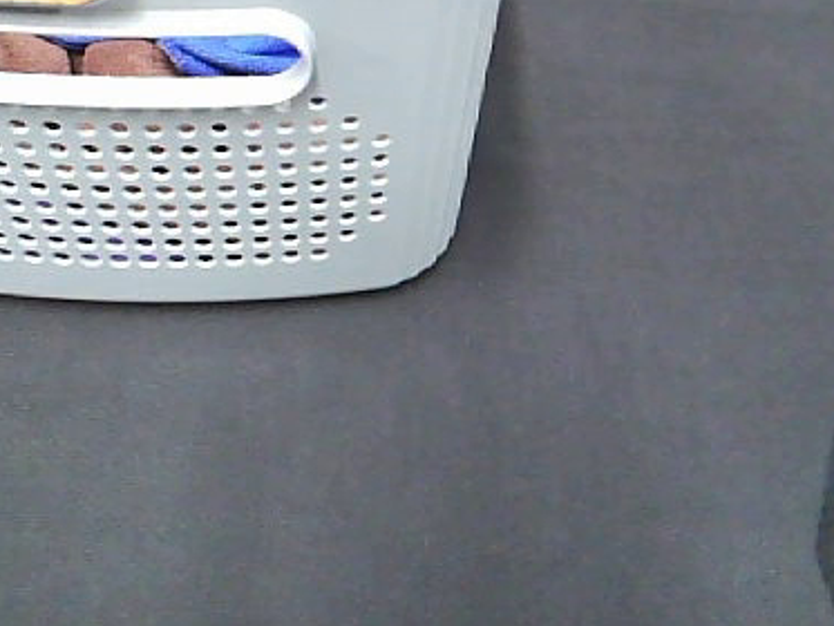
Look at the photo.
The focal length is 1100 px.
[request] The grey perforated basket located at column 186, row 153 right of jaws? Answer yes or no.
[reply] No
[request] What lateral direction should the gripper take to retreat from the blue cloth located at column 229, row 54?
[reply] Right
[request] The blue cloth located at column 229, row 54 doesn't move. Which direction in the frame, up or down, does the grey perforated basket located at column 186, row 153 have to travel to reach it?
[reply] Up
